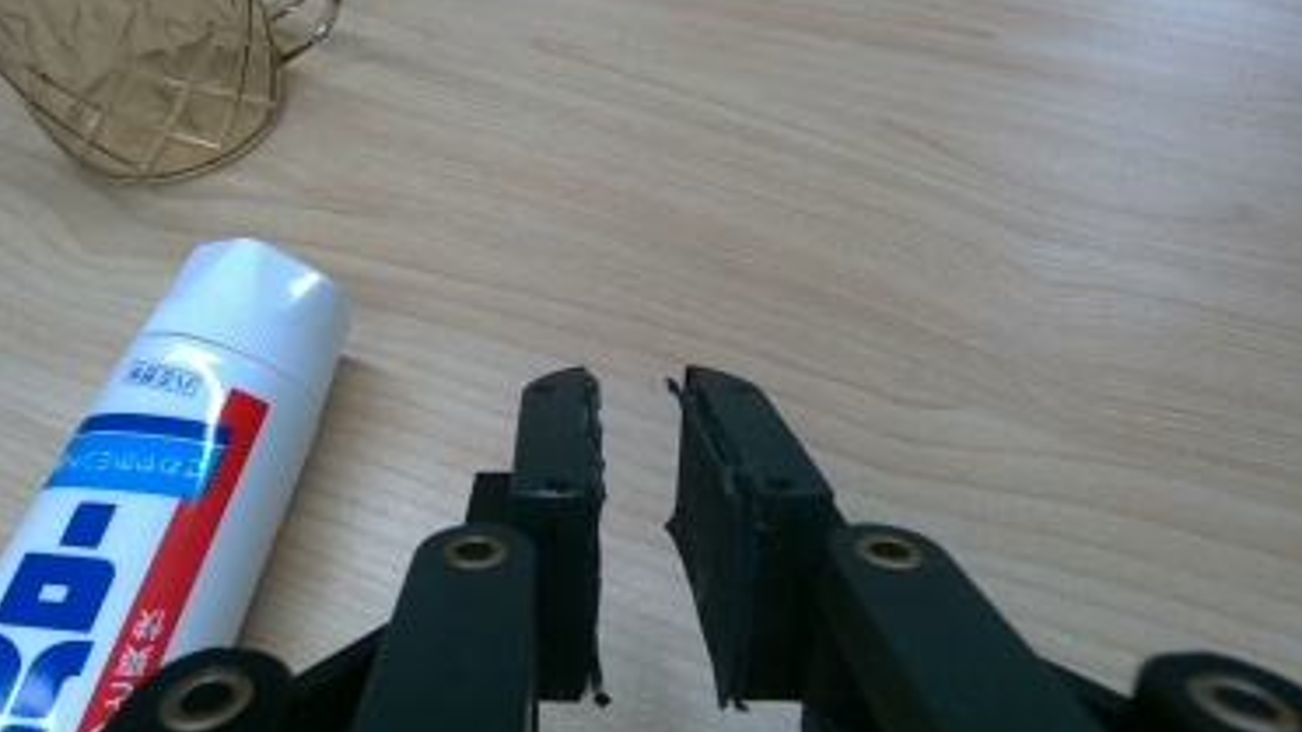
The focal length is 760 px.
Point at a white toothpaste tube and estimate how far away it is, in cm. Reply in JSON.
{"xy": [120, 583], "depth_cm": 12.5}
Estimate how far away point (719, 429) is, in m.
0.089
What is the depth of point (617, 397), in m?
0.178
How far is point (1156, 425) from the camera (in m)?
0.170
